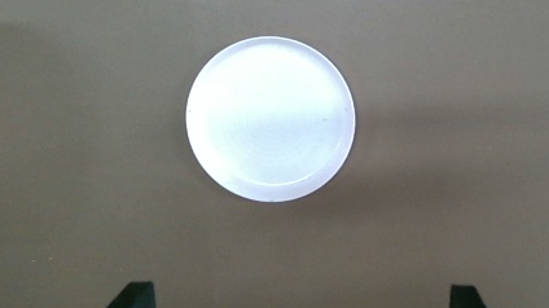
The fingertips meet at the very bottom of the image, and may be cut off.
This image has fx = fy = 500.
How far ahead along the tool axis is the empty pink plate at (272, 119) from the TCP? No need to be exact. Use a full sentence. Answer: Along the gripper's pointing direction, the empty pink plate at (272, 119) lies ahead of the fingertips by 16 inches.
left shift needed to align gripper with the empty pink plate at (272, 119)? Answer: yes
